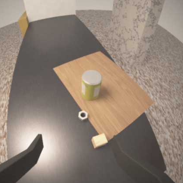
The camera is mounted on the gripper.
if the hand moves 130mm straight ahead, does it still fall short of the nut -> Yes.
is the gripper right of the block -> No.
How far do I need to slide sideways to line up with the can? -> 42mm right.
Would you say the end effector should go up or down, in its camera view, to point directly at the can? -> Up.
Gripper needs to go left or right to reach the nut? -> Right.
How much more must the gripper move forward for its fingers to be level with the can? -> Around 281mm.
